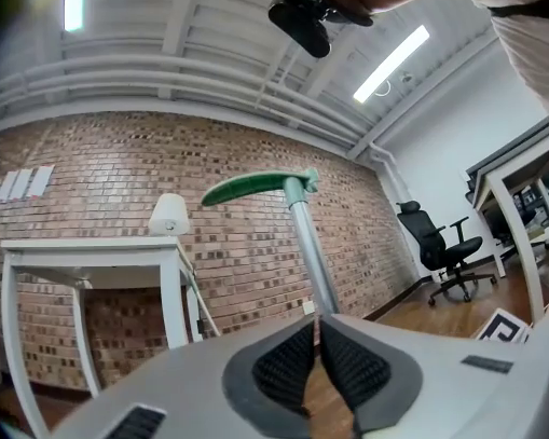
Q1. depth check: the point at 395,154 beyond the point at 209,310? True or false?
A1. True.

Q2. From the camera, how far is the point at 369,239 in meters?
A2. Around 1.66 meters.

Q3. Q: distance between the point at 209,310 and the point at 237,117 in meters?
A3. Around 1.91 meters.

